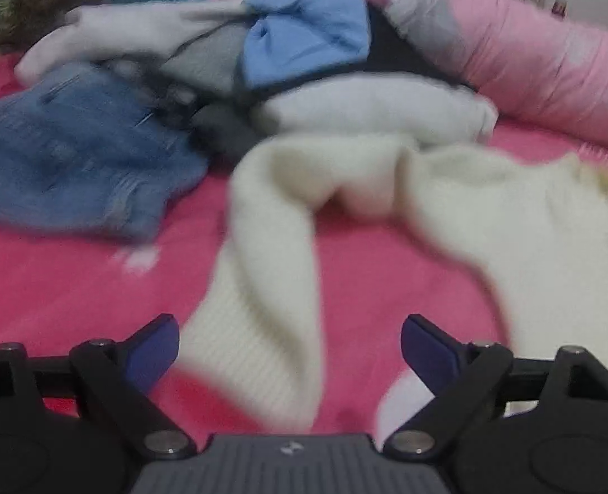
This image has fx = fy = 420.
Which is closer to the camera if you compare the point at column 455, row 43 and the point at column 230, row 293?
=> the point at column 230, row 293
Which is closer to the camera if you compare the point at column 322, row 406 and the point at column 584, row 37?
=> the point at column 322, row 406
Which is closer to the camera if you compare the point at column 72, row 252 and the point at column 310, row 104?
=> the point at column 72, row 252
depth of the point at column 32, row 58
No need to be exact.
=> ~37 centimetres
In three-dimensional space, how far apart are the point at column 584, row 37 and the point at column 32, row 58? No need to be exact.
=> ~87 centimetres
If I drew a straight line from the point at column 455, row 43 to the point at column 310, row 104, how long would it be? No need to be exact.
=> ~34 centimetres
